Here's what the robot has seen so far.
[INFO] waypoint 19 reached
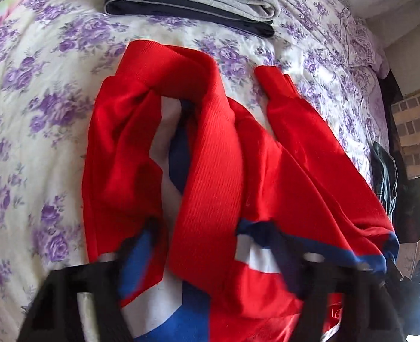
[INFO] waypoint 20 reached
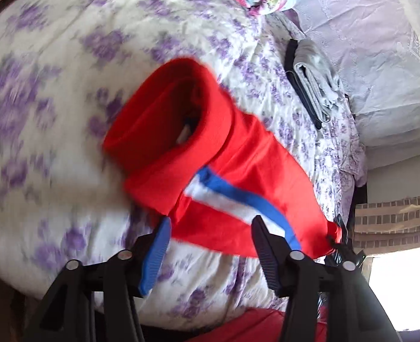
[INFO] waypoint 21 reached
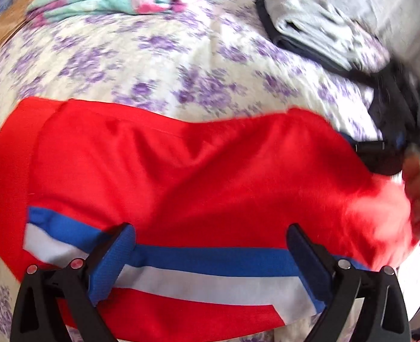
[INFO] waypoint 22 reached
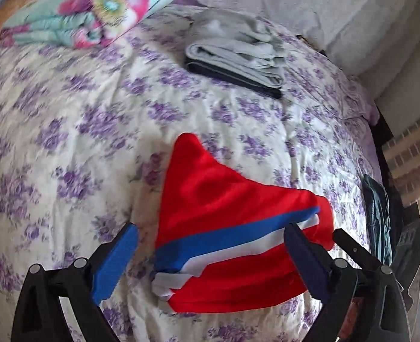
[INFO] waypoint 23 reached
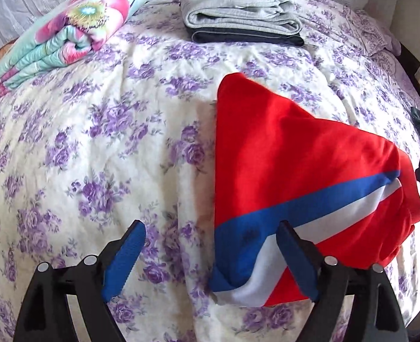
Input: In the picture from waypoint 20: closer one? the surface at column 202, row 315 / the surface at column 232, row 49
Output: It's the surface at column 202, row 315.
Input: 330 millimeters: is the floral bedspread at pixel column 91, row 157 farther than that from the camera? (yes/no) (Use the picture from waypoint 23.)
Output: No.
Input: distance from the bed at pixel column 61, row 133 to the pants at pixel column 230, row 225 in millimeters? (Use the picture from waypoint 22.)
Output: My estimate is 234 millimeters.
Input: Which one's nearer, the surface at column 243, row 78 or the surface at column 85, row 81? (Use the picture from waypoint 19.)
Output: Going with the surface at column 85, row 81.
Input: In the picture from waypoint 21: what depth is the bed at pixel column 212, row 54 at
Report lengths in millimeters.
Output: About 201 millimeters.
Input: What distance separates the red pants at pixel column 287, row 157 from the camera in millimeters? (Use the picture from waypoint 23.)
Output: Roughly 132 millimeters from the viewpoint.
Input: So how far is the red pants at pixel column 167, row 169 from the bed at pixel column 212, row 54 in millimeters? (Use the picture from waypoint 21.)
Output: Best guess: 171 millimeters.
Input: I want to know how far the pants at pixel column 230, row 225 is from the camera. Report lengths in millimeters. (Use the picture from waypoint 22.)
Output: It's 177 millimeters away.
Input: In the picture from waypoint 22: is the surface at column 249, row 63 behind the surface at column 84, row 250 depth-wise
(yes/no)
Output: Yes.
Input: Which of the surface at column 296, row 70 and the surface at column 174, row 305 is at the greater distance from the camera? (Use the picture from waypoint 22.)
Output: It's the surface at column 296, row 70.
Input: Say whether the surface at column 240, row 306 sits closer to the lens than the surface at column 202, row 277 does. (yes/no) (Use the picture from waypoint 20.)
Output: No.
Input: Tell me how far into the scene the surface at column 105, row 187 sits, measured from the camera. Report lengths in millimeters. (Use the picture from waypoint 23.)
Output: Around 154 millimeters.
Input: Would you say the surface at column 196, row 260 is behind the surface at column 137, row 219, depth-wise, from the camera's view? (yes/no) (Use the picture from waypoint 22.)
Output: No.
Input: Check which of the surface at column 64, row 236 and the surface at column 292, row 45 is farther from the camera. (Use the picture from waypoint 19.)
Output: The surface at column 292, row 45.
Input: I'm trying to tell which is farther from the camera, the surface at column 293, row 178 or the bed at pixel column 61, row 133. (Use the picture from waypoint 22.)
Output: My answer is the surface at column 293, row 178.
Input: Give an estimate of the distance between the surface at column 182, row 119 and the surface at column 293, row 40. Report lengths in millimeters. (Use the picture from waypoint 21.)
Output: Straight line: 285 millimeters.
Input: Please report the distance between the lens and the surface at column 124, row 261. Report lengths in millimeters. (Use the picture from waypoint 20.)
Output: Approximately 68 millimeters.
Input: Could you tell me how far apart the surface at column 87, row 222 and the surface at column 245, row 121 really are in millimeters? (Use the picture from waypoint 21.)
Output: ~133 millimeters
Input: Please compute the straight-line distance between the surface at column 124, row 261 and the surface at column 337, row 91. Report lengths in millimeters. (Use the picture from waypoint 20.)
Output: Around 680 millimeters, point to point.
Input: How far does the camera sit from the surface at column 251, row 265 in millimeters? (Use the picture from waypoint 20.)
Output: Approximately 211 millimeters.
